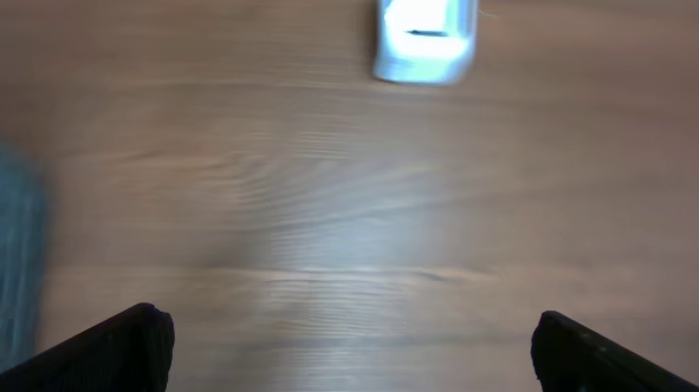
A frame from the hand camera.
the spot at x=58, y=95 camera range:
16.0 inches
the spot at x=212, y=354 camera range:
14.8 inches
the spot at x=211, y=152 camera range:
16.5 inches
the spot at x=211, y=63 camera range:
17.3 inches
the spot at x=31, y=96 camera range:
15.8 inches
the spot at x=506, y=188 camera range:
18.2 inches
the spot at x=496, y=60 depth estimate:
19.7 inches
measured distance the spot at x=211, y=63 to the spot at x=212, y=354:
12.5 inches
